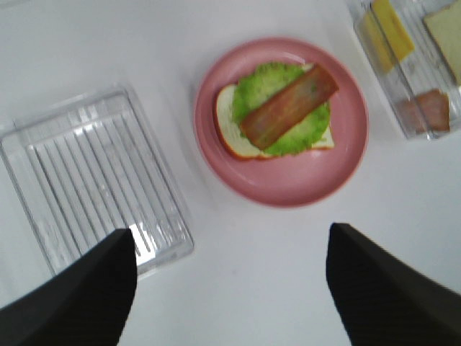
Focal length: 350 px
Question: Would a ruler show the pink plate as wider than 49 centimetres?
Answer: Nope

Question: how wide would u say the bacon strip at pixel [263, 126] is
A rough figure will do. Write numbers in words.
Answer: Four centimetres

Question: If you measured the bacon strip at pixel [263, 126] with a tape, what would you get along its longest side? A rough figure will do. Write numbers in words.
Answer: Twelve centimetres

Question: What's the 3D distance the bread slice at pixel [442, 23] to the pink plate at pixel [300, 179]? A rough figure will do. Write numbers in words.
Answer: Twenty-eight centimetres

